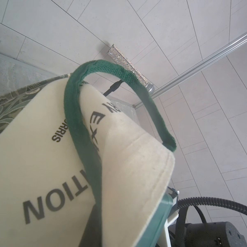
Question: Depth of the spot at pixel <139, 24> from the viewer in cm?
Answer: 48.4 centimetres

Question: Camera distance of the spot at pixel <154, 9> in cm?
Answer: 45.9 centimetres

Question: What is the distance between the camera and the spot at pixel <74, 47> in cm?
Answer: 45.9 centimetres

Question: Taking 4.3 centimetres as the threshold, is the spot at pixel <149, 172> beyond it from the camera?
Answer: yes

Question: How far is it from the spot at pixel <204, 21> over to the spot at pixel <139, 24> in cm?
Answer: 27.3 centimetres

